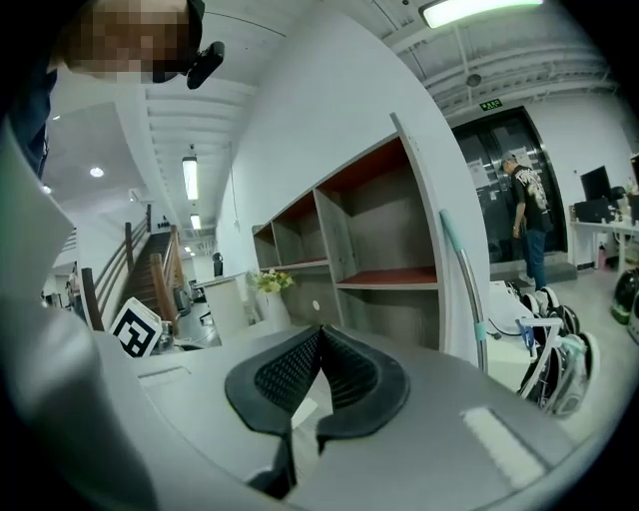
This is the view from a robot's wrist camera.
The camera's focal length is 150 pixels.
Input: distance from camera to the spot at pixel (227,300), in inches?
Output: 43.3
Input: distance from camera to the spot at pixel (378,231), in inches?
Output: 16.1
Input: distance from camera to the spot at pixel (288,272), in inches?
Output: 27.5
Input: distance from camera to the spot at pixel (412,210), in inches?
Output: 13.0
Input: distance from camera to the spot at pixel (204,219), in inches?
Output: 147.1
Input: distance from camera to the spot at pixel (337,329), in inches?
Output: 3.8
